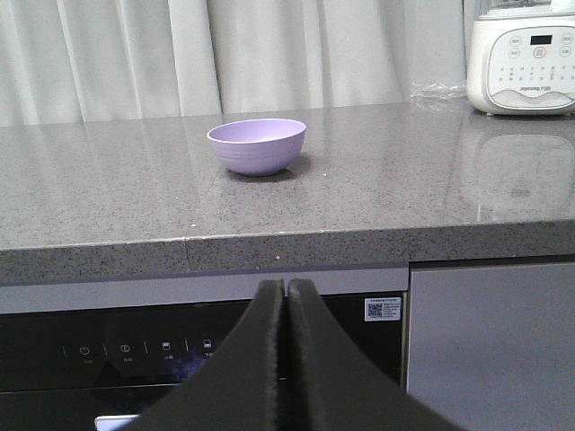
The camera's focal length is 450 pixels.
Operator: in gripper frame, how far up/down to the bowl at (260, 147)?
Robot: 0.061 meters down
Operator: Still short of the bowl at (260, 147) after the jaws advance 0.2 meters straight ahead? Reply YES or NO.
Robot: YES
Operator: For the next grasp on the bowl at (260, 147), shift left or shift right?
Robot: Left
